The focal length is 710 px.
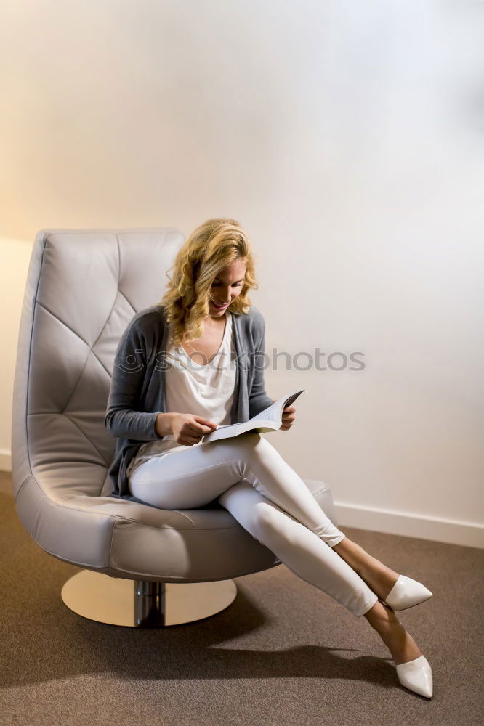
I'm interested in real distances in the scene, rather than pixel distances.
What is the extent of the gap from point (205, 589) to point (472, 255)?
1.32 meters

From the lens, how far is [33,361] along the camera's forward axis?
6.01 feet

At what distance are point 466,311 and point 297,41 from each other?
3.38 ft

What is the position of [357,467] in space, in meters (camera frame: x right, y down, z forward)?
(0.41, 0.37, 2.53)

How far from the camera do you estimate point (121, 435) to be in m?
1.67

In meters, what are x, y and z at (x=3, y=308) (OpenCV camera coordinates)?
(-1.00, -0.23, 2.98)

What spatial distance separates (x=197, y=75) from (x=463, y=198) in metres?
0.98

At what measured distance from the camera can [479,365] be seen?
7.64ft

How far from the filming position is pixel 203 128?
247 centimetres

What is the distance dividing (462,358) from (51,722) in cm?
163

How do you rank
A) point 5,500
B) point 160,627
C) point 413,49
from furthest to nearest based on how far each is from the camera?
point 5,500 → point 413,49 → point 160,627

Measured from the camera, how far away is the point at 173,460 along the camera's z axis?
160cm

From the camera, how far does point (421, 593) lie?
1562 millimetres

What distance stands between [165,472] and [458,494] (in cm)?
123

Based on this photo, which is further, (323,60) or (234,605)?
(323,60)

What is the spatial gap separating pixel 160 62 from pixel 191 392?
1339 mm

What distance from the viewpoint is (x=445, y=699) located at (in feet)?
4.87

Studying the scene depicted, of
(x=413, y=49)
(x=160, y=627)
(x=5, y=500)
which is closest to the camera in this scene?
(x=160, y=627)

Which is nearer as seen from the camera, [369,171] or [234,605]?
[234,605]

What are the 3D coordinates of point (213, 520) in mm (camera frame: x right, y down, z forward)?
(-63, 344, 1561)

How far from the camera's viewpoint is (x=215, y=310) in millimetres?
1788

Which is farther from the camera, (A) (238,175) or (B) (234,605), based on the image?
(A) (238,175)

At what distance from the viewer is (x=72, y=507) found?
1.56 metres
